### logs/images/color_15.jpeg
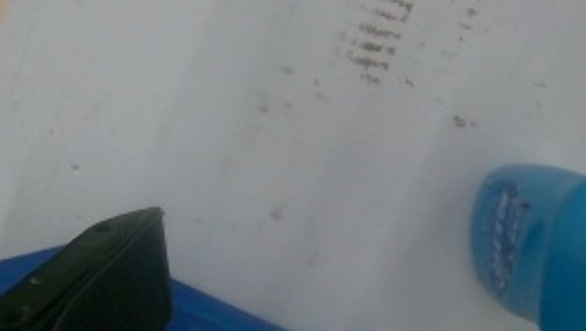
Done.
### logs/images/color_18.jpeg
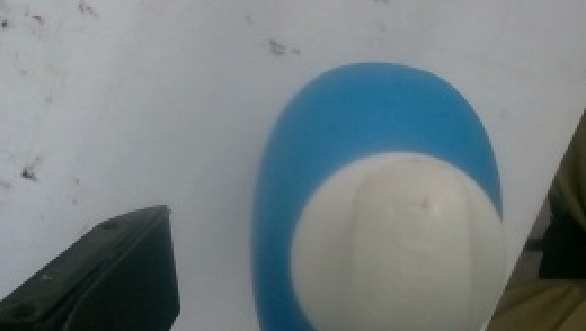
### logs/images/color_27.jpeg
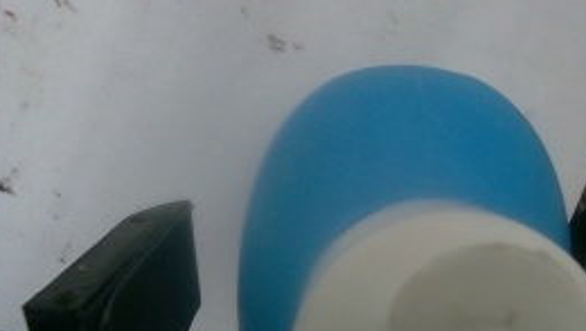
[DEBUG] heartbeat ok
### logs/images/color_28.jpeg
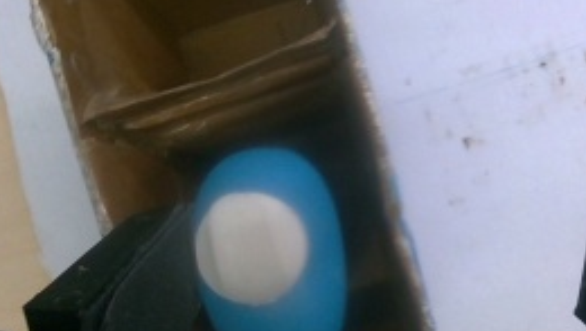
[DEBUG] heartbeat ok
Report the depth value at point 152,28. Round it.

30 cm

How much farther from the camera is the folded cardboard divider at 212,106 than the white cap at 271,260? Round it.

8 cm

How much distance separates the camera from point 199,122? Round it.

24 cm

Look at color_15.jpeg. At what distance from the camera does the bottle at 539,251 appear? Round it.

19 cm

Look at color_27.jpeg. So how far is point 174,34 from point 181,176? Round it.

7 cm

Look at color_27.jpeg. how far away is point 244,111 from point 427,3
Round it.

10 cm

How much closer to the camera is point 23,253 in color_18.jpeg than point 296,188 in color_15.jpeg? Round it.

8 cm

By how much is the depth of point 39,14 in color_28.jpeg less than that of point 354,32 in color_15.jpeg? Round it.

16 cm

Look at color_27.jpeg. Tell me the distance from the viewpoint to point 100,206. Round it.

24 cm

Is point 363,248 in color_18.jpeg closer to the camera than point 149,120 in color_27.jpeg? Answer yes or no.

yes

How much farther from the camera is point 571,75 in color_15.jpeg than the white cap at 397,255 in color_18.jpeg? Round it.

26 cm

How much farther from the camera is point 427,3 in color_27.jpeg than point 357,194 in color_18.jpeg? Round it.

16 cm

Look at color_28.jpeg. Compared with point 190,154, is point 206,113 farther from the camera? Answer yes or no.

no

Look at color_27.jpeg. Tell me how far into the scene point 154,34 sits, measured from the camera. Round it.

23 cm

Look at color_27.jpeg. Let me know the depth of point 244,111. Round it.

23 cm

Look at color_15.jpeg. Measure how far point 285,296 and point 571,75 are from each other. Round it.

25 cm

